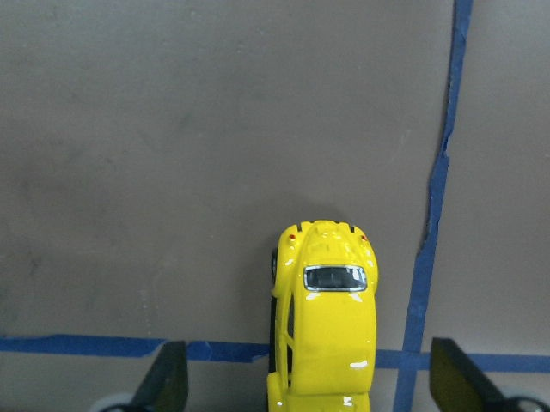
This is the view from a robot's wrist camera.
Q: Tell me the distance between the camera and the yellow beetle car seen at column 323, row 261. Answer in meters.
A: 0.166 meters
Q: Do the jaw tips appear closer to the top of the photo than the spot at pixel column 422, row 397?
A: Yes
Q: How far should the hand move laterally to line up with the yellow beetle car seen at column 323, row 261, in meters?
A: Right by 0.007 meters
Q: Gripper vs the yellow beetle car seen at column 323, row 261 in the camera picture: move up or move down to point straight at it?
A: Up
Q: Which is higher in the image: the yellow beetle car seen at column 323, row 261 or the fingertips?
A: The yellow beetle car seen at column 323, row 261
